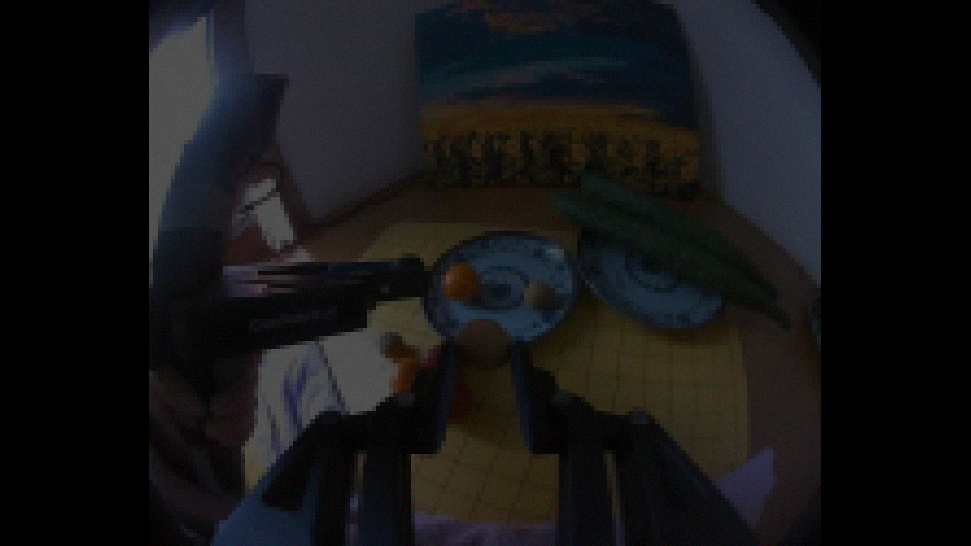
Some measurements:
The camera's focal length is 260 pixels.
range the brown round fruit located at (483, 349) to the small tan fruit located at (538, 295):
0.11 m
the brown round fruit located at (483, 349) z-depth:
0.11 m
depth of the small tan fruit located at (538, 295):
0.21 m
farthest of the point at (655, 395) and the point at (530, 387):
the point at (655, 395)
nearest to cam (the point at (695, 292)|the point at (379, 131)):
the point at (695, 292)
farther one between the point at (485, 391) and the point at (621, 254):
the point at (621, 254)
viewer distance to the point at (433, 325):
0.21 m
